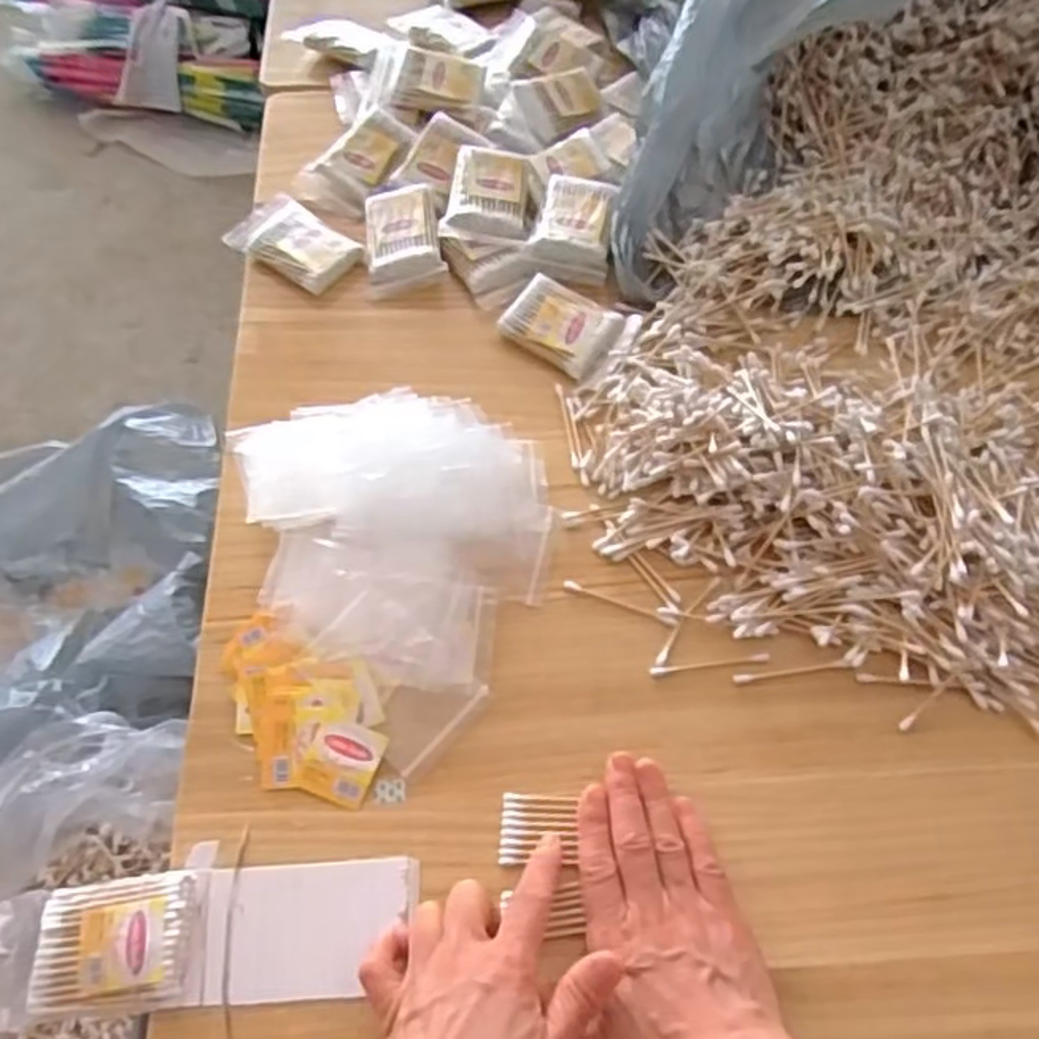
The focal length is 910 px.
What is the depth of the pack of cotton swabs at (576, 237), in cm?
66.5
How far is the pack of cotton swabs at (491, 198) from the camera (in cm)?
66.8
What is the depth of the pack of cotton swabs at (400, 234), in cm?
66.3
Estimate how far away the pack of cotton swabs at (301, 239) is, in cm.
66.9
